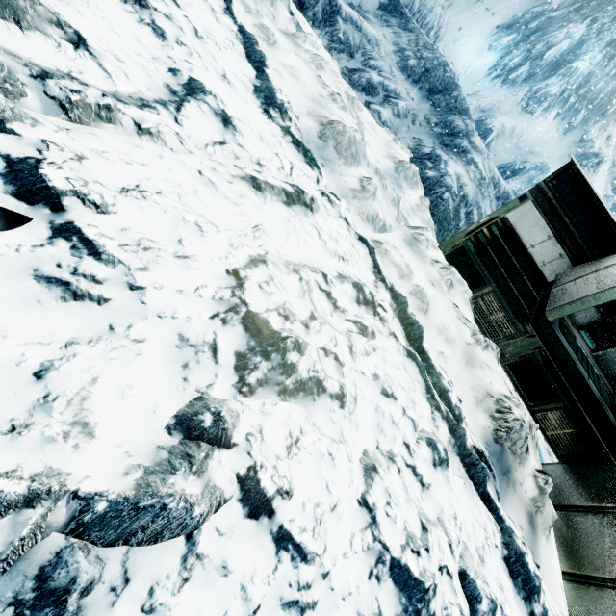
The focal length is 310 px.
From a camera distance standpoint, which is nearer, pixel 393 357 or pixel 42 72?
pixel 42 72

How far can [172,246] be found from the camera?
2.44 m

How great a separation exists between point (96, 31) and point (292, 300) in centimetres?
337

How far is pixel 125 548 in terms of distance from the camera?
1443 mm

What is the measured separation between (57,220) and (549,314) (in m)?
6.32

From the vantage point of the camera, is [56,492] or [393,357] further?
[393,357]

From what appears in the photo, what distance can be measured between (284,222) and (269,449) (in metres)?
3.06

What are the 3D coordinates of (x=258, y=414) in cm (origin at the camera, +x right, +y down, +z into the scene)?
(-37, 79, 228)

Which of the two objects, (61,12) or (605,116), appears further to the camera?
(605,116)

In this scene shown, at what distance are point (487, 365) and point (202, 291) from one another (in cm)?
716

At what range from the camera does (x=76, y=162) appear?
2.12m

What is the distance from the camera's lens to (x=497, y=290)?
345 inches

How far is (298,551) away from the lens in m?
1.96

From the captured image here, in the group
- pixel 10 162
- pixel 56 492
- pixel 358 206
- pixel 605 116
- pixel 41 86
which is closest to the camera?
pixel 56 492

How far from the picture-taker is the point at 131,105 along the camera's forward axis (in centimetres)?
290

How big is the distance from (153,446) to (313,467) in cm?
127

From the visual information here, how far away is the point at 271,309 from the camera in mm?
2781

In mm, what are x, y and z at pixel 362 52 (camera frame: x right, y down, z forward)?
(2363, -11104, 13383)

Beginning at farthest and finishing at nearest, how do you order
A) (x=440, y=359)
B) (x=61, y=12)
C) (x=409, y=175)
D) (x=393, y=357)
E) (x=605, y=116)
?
1. (x=605, y=116)
2. (x=409, y=175)
3. (x=440, y=359)
4. (x=393, y=357)
5. (x=61, y=12)

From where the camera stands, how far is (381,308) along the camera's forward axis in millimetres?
5039

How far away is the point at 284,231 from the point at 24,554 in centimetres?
369

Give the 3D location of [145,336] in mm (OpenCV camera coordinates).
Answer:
(-1046, 183, 1987)

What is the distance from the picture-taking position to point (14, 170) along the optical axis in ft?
5.88
